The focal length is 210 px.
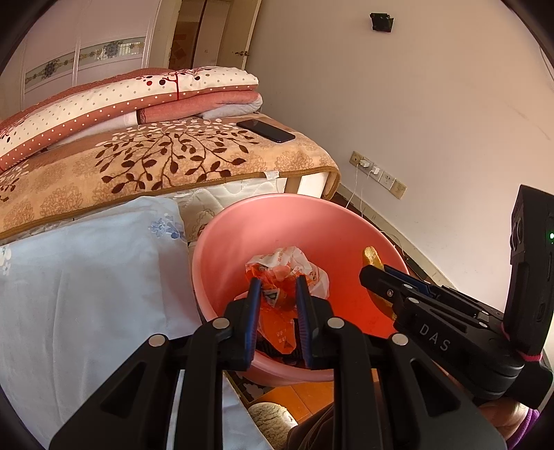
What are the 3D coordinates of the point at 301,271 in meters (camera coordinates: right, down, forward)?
(0.015, 0.028, 0.135)

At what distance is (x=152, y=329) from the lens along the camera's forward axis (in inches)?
5.28

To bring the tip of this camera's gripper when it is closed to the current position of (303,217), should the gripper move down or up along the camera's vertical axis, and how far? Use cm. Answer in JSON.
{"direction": "up", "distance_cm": 4.9}

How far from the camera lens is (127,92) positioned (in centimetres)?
34.2

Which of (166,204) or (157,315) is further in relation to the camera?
(166,204)

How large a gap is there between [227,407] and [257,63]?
2576 mm

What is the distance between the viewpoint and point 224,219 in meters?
0.22

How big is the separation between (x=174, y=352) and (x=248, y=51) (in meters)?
2.78

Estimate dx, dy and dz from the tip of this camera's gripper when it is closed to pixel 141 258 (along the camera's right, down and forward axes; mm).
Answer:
(-135, -5, 49)

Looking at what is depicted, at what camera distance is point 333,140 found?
4.513 feet

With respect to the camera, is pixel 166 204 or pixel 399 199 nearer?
pixel 166 204

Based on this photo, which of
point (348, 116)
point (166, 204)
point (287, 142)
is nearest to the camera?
point (166, 204)

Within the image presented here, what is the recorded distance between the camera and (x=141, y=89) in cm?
35.9

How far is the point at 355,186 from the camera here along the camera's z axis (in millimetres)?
1338

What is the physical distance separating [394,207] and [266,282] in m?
1.23

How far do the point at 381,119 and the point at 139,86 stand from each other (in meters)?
1.21

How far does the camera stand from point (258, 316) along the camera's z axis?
8.9 centimetres

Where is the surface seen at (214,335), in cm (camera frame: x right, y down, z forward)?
(-2.3, 3.9, 6.9)

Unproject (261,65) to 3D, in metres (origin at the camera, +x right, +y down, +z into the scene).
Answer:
(-0.171, -1.713, 1.760)

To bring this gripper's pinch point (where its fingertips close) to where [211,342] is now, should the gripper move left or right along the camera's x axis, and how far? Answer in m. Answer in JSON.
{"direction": "left", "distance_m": 0.023}

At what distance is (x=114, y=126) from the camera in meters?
0.39

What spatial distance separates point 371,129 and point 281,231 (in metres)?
1.17

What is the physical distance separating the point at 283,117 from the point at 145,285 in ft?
6.27

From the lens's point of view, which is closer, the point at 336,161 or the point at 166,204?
the point at 166,204

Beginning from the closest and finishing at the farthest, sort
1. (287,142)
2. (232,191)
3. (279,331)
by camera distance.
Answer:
(279,331), (232,191), (287,142)

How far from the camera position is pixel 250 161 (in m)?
0.41

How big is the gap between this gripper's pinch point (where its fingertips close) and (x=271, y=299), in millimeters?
11
